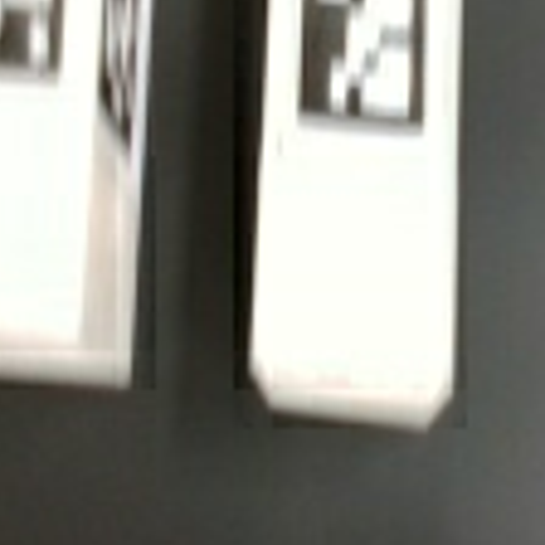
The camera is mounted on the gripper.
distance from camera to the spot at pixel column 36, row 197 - 12 centimetres
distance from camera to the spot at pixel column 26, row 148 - 12 centimetres
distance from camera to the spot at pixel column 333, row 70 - 12 centimetres
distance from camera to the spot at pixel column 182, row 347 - 15 centimetres
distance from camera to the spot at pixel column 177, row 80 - 15 centimetres
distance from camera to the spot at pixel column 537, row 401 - 14 centimetres
